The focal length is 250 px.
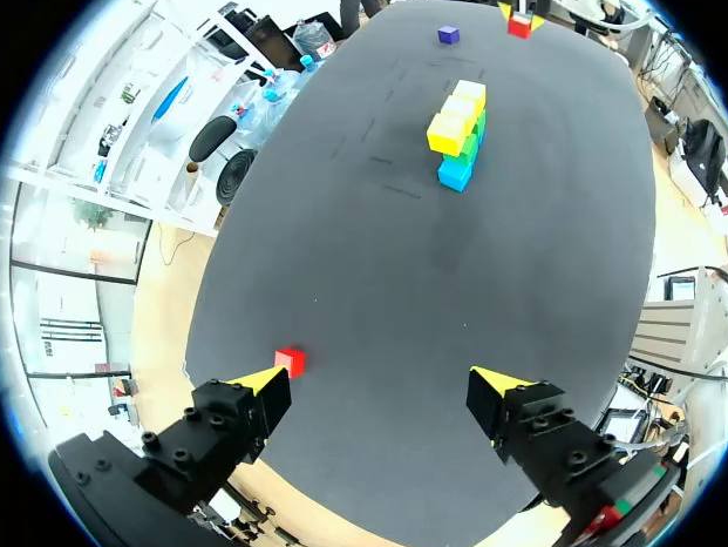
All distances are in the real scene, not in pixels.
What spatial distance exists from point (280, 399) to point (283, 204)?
32.5 cm

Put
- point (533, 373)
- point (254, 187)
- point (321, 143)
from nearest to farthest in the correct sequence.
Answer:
point (533, 373) → point (321, 143) → point (254, 187)

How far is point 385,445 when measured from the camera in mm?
261

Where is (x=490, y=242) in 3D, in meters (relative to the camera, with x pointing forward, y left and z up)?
(0.251, -0.142, 0.036)

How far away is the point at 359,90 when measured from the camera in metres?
0.350

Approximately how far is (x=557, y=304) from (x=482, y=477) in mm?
238

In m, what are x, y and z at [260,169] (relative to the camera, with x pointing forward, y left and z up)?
(0.397, 0.191, 0.190)

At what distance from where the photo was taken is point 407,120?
1.014 feet

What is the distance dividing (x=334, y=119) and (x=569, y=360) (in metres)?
0.486

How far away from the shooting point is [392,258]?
290 mm

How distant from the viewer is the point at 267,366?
0.336 metres

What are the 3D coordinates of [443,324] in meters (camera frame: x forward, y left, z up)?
(0.259, -0.088, -0.056)

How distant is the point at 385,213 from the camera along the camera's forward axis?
0.301 m

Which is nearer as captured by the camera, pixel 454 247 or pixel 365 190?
pixel 454 247

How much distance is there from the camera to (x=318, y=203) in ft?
1.112

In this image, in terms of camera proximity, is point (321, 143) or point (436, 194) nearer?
point (436, 194)

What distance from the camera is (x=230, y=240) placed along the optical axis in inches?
15.66

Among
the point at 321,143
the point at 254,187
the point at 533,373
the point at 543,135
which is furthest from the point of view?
the point at 254,187

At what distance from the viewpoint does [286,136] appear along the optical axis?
388 millimetres

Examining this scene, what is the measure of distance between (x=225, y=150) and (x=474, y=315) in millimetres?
1420

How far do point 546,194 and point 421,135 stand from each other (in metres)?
0.185

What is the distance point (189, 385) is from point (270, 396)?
2218 mm

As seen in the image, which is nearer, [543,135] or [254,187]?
[543,135]
